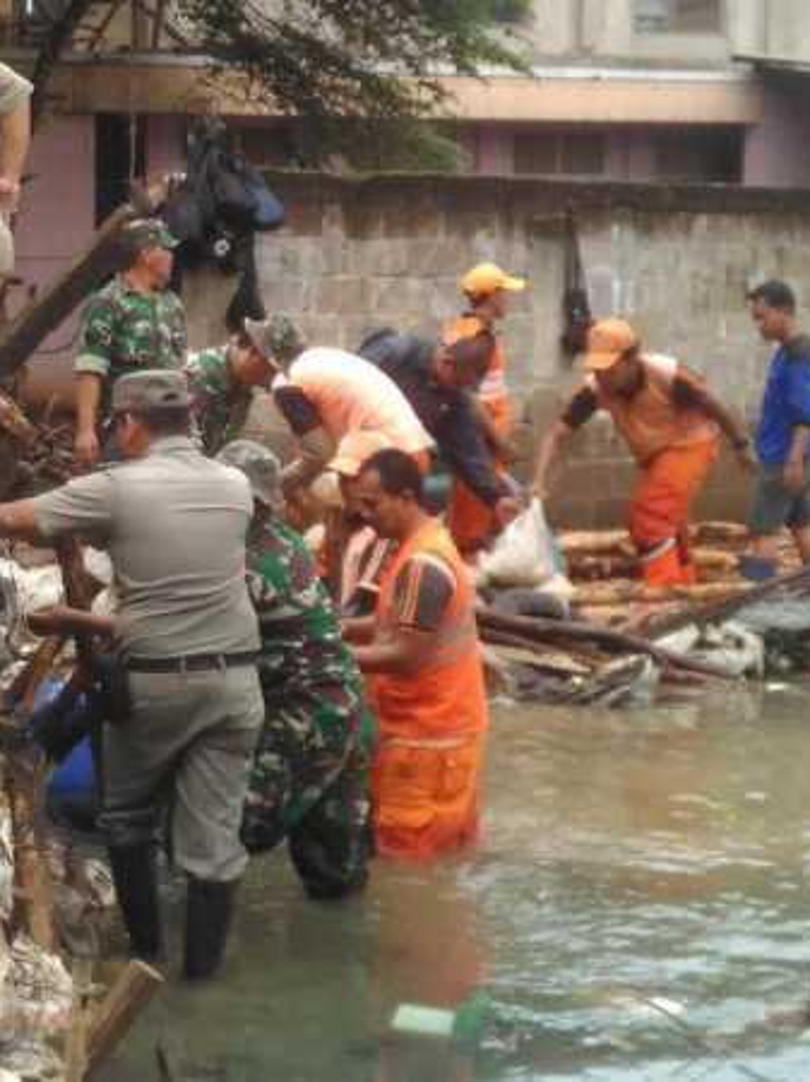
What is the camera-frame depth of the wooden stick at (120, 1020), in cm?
556.6
